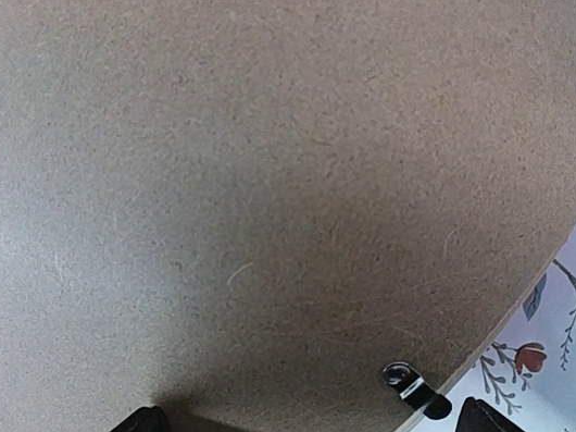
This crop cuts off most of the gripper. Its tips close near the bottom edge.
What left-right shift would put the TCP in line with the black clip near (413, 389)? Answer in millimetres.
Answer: 25 mm right, roughly.
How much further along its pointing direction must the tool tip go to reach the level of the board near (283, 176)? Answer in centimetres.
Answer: 1.0 cm from the fingertips.
